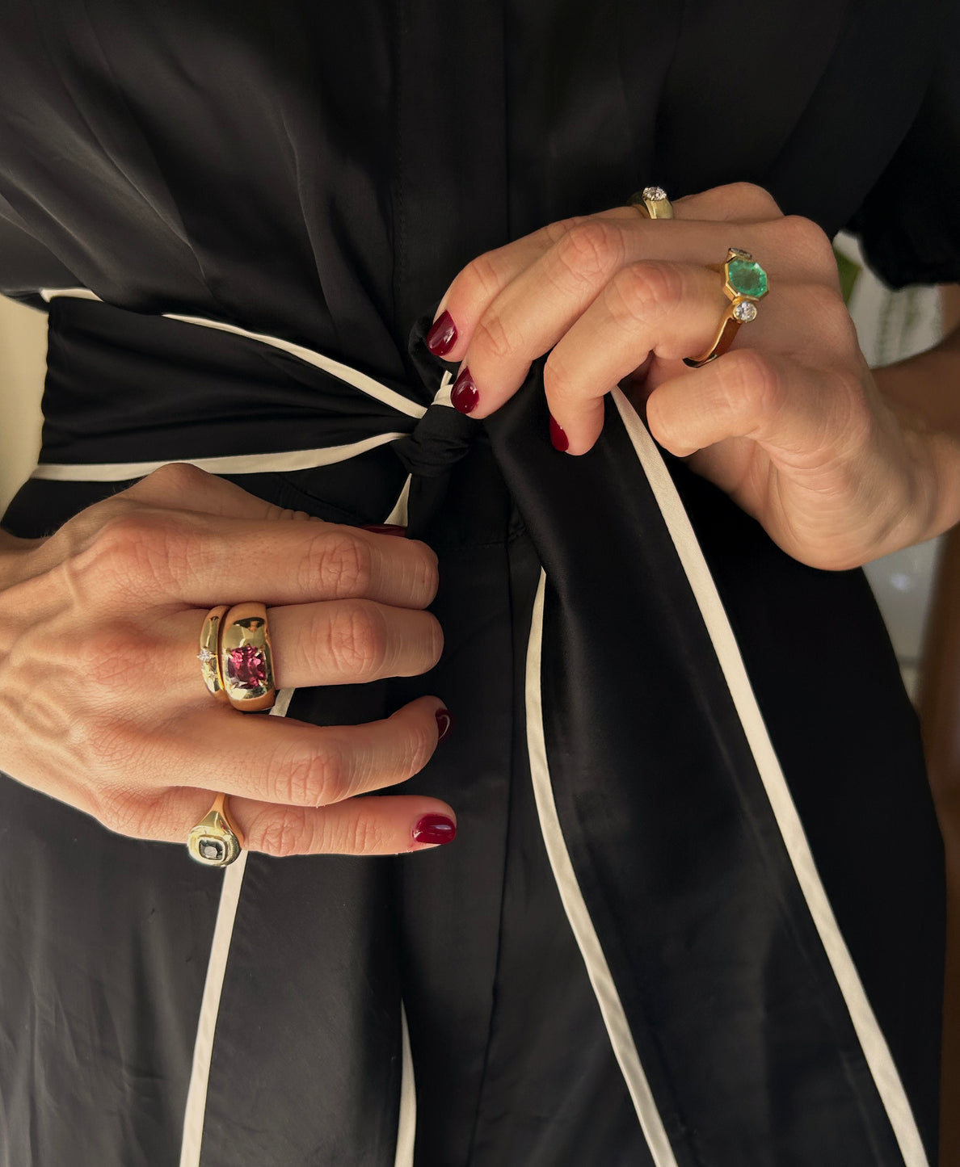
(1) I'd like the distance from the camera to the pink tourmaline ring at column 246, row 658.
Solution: The pink tourmaline ring at column 246, row 658 appears at a camera distance of 7.5 in.
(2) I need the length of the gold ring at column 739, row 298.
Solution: Taking its longest dimension, the gold ring at column 739, row 298 measures about 0.8 in.
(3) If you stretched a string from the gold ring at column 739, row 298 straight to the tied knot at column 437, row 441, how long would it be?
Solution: The vector from the gold ring at column 739, row 298 to the tied knot at column 437, row 441 has a length of 2.6 in.
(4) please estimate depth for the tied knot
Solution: The photo places the tied knot at a depth of 8.2 in.
